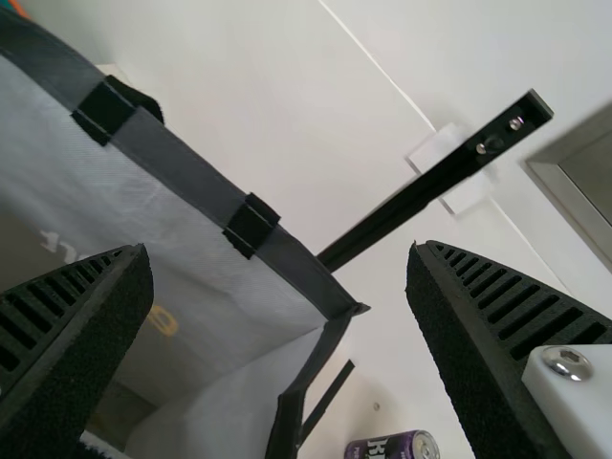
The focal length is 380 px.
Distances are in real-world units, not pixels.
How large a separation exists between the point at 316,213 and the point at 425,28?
13.09 inches

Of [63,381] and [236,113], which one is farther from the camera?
[236,113]

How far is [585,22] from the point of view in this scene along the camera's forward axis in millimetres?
479

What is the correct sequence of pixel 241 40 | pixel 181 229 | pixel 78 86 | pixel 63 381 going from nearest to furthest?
pixel 63 381 < pixel 78 86 < pixel 181 229 < pixel 241 40

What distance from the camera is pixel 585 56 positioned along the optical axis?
19.40 inches

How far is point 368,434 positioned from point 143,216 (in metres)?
0.604

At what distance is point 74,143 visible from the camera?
22.3cm

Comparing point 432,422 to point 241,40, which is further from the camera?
point 432,422

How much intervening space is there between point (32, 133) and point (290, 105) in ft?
1.332

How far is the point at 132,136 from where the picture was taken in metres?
0.219

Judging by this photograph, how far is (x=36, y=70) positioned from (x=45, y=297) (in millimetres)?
184

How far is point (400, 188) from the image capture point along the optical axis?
1.748ft

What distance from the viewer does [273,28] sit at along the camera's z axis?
1.790ft

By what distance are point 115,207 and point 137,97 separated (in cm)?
7.3

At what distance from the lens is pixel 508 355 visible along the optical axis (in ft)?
0.225

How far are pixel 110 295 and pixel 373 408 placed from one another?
0.712 m

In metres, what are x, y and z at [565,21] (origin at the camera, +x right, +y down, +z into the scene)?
(0.340, -0.272, 0.488)

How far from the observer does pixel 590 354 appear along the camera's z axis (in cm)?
6.1

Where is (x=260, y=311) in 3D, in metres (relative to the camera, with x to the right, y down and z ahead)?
(-0.035, 0.062, 0.283)

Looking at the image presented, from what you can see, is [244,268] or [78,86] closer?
[78,86]

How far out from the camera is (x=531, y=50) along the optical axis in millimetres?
517

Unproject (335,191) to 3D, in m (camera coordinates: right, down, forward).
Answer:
(0.045, -0.059, 0.597)

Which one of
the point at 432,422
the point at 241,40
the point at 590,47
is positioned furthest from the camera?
the point at 432,422
